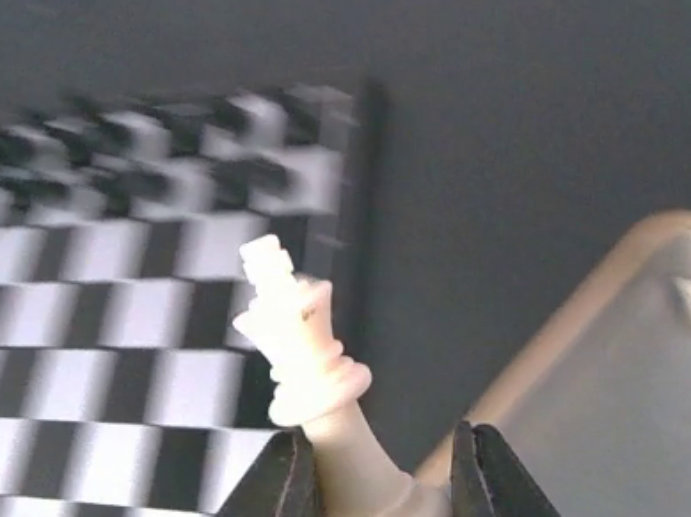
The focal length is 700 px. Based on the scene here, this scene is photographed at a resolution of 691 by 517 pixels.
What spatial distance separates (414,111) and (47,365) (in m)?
0.21

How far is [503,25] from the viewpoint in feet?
1.10

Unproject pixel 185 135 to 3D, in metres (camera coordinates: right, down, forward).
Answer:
(-0.079, -0.061, 0.343)

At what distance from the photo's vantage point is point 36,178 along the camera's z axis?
1.221ft

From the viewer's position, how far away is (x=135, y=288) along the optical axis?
0.32m

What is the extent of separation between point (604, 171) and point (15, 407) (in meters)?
0.28

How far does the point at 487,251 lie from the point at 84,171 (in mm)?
214

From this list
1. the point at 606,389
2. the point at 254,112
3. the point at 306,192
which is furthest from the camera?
the point at 254,112

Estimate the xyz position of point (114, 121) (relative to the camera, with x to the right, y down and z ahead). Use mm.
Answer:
(-122, -73, 368)

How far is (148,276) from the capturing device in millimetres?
321

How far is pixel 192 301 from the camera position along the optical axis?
1.010 feet

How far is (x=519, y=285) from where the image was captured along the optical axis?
0.28 metres

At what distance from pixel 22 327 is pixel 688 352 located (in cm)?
28.9

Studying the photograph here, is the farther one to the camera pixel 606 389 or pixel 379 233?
pixel 379 233

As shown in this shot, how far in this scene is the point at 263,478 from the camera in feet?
0.25

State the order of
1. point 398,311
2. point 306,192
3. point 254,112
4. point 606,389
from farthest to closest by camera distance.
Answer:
point 254,112 → point 306,192 → point 398,311 → point 606,389

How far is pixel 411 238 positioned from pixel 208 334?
0.315ft

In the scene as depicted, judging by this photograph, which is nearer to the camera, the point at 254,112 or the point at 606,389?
the point at 606,389

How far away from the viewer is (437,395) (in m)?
0.27

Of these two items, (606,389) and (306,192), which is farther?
(306,192)

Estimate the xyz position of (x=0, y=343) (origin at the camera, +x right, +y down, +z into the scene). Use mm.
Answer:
(-163, 40, 333)

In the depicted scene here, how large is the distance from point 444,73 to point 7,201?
0.785 feet

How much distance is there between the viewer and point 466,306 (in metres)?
0.28
